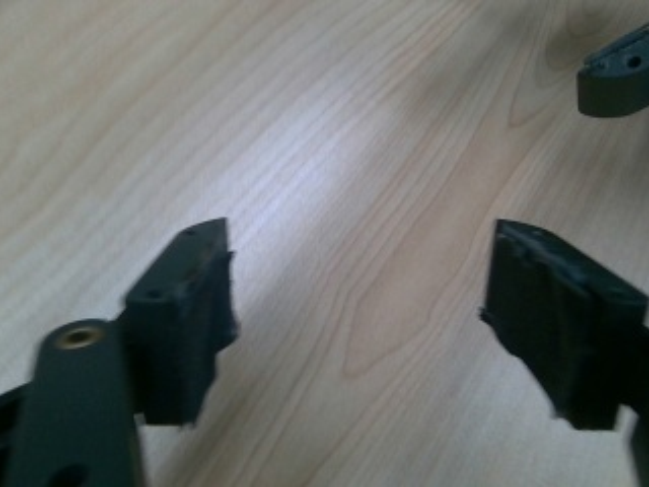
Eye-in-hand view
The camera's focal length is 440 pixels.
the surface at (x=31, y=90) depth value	146 millimeters.
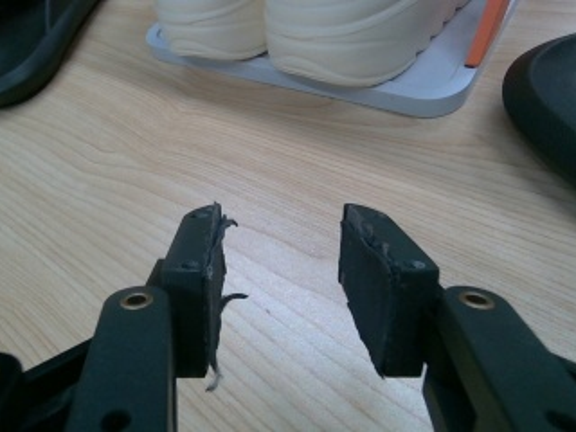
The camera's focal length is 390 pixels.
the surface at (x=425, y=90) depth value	212 millimeters.
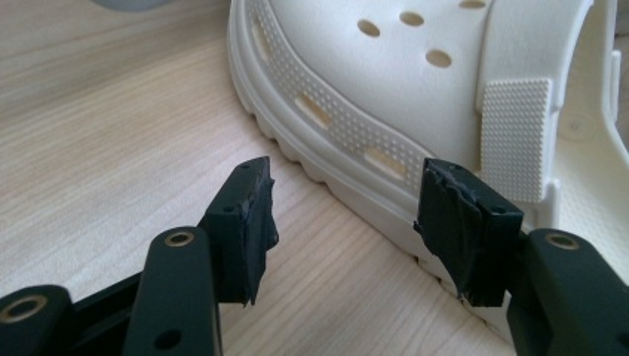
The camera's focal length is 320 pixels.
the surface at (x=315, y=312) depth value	139 millimeters.
